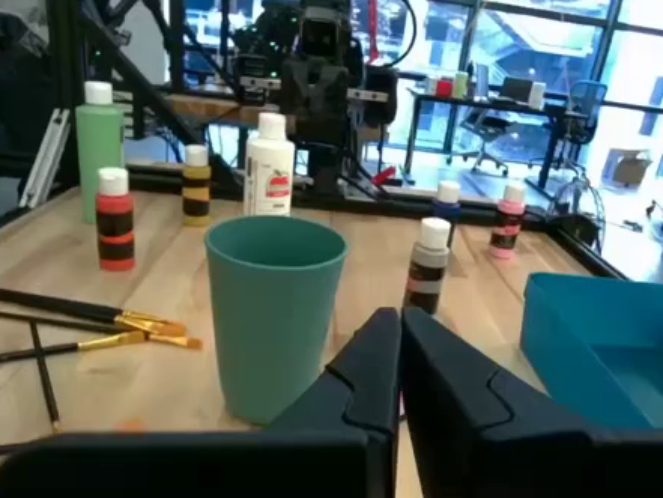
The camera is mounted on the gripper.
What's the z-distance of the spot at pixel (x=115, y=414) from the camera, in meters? 0.320 m
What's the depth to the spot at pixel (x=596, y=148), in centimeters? 448.6 cm
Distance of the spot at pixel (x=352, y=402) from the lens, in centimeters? 6.5 cm
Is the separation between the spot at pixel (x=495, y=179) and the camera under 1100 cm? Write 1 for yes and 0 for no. 1
